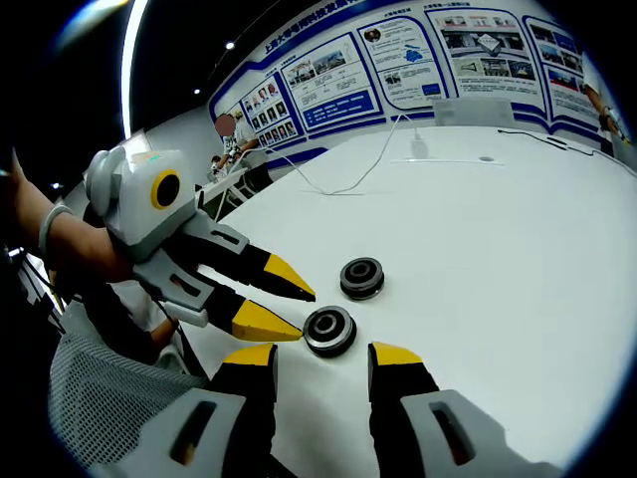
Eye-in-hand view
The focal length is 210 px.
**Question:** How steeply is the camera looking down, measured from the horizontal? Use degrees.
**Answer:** 30

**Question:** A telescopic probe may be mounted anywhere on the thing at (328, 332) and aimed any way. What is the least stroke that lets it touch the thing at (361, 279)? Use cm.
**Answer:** 2

